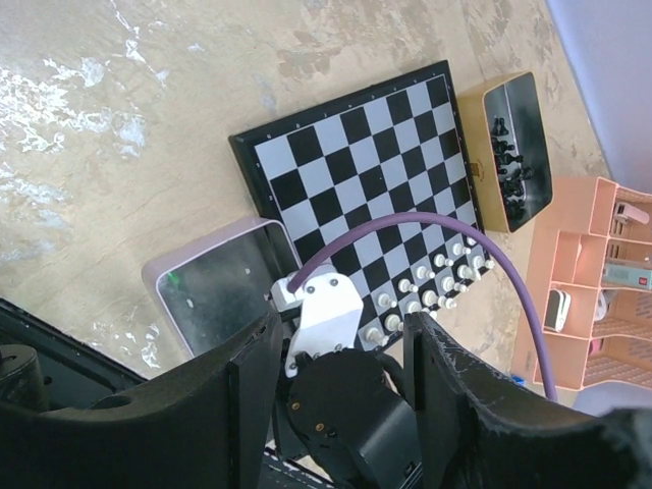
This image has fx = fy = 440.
camera range to the surface at (x=389, y=245) = 19.4 inches
sensor-to-surface at (x=301, y=216) distance = 16.9 inches
depth excess of the surface at (x=185, y=307) over the surface at (x=444, y=334) = 11.0 inches
depth at the surface at (x=519, y=221) = 22.5 inches
depth of the surface at (x=352, y=193) = 18.0 inches
camera depth of the surface at (x=592, y=49) = 25.5 inches
